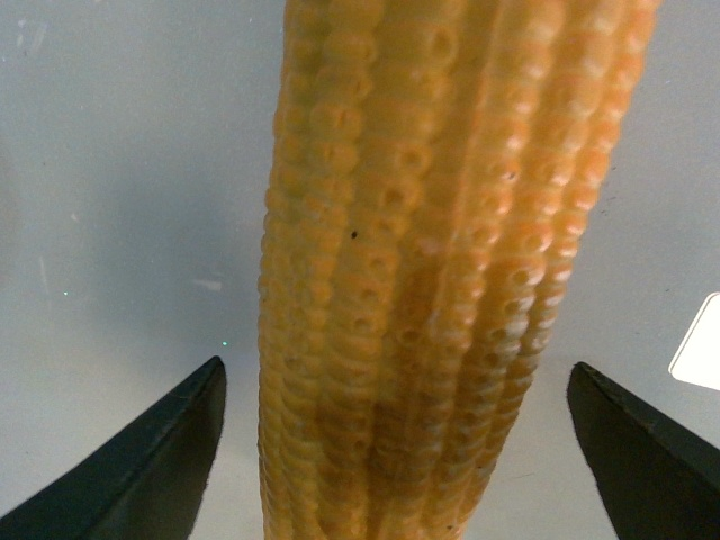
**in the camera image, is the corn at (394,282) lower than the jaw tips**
no

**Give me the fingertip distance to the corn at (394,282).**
1.8in

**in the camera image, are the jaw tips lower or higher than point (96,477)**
higher

